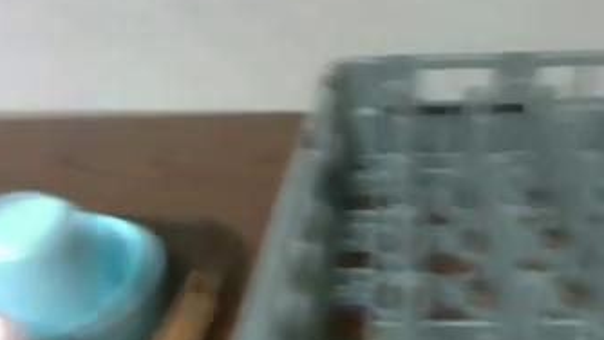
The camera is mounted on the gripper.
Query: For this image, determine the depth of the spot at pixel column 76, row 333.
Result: 313 millimeters
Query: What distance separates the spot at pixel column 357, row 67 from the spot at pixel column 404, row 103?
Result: 49 millimeters
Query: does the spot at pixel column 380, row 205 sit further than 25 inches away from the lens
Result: No
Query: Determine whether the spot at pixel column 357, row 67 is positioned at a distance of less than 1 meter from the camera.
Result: Yes
